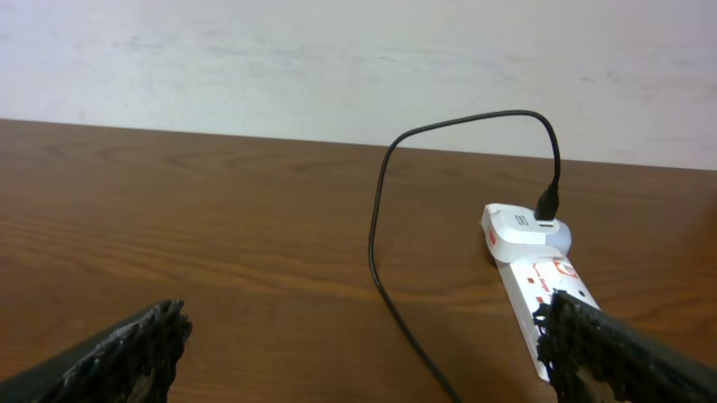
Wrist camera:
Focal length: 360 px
From this vantage point, how far off is the white wall located at (335, 56)? Roughly is fine. 555 mm
From this vantage point, how far off is the socket located at (536, 274)? Roughly is fine. 307 mm
From this vantage point, how far off is point (587, 86)? Roughly is fine. 549 mm
From this vantage point, how far off is point (282, 348)? Roughly is fine. 274 mm
From this vantage point, how far off is point (317, 368)? Roughly is fine. 261 mm
From this vantage point, how far off is point (121, 361)? Roughly is fine. 74 mm
Compute the depth of point (640, 382) in camera coordinates. Roughly is fine. 61 mm
How far from the camera would you say point (198, 235) is? Roughly is fine. 392 mm
